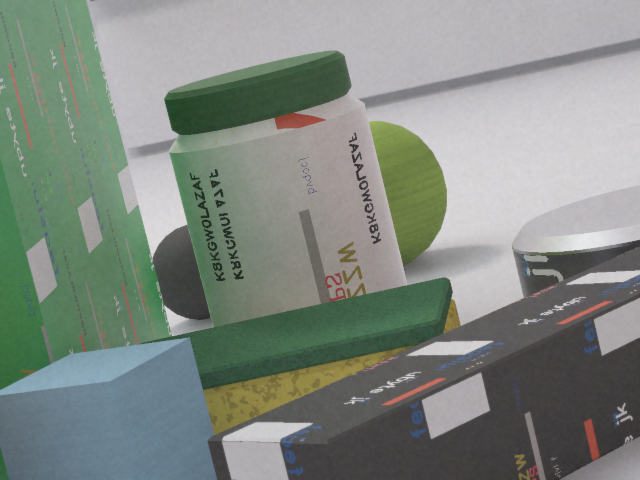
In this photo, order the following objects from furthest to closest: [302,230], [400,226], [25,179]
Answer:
[400,226] → [302,230] → [25,179]

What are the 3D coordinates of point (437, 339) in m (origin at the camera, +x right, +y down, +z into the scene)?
(0.031, 0.026, 0.561)

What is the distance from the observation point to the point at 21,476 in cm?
59.5

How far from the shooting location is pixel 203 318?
88.0 cm

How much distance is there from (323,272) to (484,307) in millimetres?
75

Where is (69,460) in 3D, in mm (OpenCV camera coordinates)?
(-68, 60, 586)

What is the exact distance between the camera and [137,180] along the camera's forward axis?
1523mm

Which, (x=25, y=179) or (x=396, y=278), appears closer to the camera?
(x=25, y=179)

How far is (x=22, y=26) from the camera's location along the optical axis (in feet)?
2.257

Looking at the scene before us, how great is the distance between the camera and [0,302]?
0.625 metres

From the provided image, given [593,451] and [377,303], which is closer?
[593,451]

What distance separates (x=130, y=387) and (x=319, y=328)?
9.7 centimetres

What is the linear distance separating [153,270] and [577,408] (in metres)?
0.314

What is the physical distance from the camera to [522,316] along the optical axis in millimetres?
564

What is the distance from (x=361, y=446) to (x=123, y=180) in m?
0.333

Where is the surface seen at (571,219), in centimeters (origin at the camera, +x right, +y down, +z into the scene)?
(8.1, -0.7, 69.5)

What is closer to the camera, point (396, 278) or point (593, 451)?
point (593, 451)

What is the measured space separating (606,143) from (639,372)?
0.579 m

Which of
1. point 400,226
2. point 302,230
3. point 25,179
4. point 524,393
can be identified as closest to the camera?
point 524,393

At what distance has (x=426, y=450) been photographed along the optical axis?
50.1cm

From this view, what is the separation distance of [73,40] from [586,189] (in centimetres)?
30.5

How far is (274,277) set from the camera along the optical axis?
28.48 inches

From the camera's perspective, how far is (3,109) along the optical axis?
63.5cm
